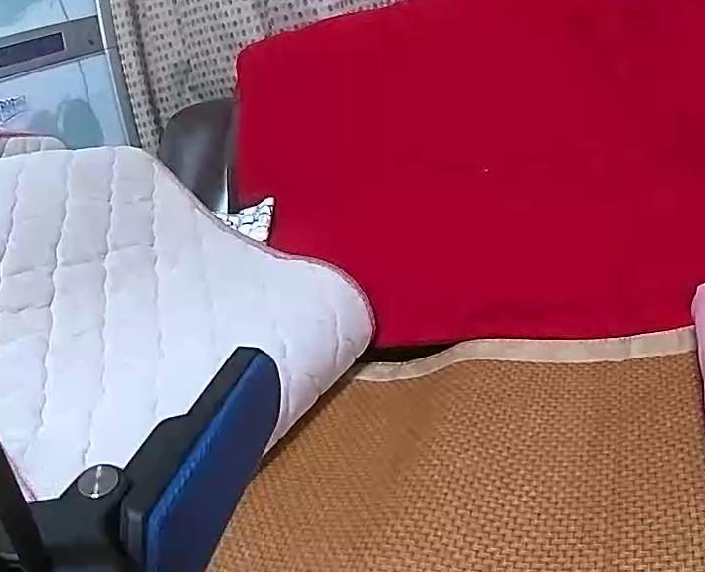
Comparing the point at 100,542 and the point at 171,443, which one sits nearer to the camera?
the point at 100,542

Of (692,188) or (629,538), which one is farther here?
(692,188)

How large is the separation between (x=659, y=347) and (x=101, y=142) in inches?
48.46

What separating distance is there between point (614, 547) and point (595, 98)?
1.888 feet

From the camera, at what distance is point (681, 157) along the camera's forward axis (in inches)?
26.29

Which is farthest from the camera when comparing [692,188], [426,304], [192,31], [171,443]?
[192,31]

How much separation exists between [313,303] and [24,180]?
0.471 m

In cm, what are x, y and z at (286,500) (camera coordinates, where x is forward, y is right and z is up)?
(57.7, -7.3, -21.2)

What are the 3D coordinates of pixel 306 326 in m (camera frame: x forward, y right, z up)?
(0.736, -0.056, -0.049)

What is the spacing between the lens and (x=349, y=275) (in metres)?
0.815

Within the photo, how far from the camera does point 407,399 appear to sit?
27.20 inches

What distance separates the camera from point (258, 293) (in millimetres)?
806

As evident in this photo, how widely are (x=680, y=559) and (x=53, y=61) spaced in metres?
1.379

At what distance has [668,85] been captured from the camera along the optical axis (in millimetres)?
673

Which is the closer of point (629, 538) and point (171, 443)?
point (171, 443)

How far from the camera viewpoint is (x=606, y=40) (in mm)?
721

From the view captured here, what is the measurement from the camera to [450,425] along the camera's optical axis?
0.599 meters

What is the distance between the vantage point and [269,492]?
23.63 inches

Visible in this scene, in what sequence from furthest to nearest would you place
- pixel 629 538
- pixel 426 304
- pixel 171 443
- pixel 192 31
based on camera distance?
1. pixel 192 31
2. pixel 426 304
3. pixel 629 538
4. pixel 171 443

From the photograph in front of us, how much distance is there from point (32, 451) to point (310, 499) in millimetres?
291

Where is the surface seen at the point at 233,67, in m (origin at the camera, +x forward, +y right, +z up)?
(1.256, -0.277, 0.459)

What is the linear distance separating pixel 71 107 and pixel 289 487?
3.372 feet

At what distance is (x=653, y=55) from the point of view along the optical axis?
684mm
